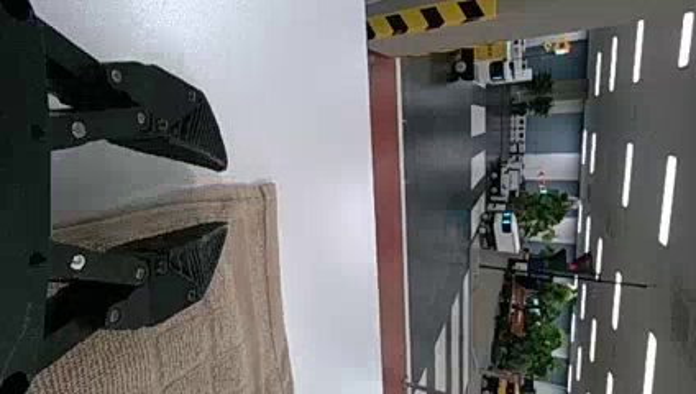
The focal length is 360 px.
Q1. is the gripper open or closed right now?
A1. it's open

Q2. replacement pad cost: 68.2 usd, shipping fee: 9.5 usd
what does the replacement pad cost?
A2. the replacement pad costs 68.2 usd.

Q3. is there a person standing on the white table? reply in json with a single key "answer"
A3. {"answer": "no"}

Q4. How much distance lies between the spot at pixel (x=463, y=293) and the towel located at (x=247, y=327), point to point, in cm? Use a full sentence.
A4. A string stretched from the spot at pixel (x=463, y=293) to the towel located at (x=247, y=327) would measure 607.3 cm.

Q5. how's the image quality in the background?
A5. the background looks a bit soft and lacks fine detail.

